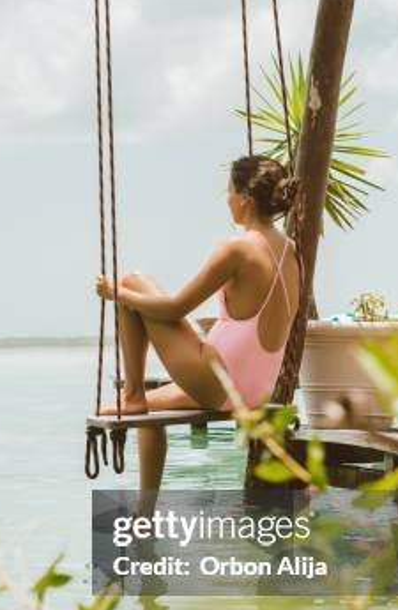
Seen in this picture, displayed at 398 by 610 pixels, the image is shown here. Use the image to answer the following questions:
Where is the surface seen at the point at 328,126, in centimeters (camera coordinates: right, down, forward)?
(58, -80, 664)

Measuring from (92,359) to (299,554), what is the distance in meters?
57.5

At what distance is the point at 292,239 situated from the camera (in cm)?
611

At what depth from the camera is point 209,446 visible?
46.3 ft

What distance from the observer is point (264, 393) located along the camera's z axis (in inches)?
221

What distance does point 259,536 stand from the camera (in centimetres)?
641

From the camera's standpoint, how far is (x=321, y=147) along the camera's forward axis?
662 centimetres

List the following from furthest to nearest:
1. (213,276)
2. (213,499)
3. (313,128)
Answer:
(213,499), (313,128), (213,276)

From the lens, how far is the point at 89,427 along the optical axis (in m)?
4.76

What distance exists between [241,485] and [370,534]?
9.99 ft

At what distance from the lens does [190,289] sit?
17.6 feet

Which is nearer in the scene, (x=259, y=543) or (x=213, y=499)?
(x=259, y=543)

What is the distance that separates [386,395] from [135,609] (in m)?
4.80

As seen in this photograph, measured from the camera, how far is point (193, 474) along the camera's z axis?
1080cm

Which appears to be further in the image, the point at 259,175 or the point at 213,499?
the point at 213,499

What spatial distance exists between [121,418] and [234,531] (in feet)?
7.43

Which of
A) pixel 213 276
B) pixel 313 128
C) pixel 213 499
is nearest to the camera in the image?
pixel 213 276

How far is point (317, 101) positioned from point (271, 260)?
1412mm

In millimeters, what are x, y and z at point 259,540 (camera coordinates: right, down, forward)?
(263, 1026, 6382)

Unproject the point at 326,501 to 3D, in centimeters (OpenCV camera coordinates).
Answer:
(69, 106, 789)

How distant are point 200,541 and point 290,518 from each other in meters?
0.95

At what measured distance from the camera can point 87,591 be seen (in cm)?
564

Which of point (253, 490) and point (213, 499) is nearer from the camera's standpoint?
point (253, 490)
